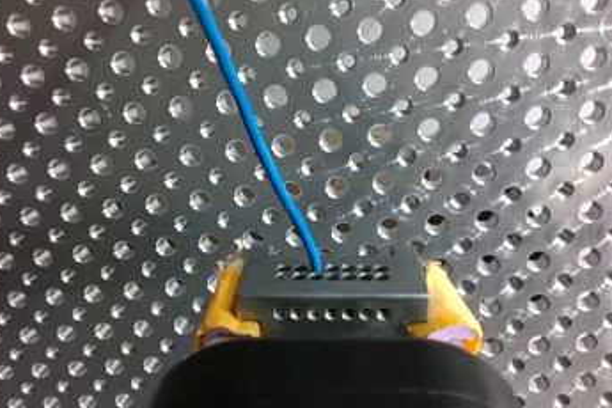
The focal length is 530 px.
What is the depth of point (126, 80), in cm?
21.9
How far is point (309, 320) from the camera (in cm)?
11.5
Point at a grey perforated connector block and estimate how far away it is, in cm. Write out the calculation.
Position in the image: (355, 300)
Opposite edges: (238, 291), (426, 291)
Size in the image = 426 - 238 = 188 px
Physical size: about 4.0 cm
Depth = focal length * physical size / size in the image = 530 * 4.0 / 188 = 11.3 cm
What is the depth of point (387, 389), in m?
0.076
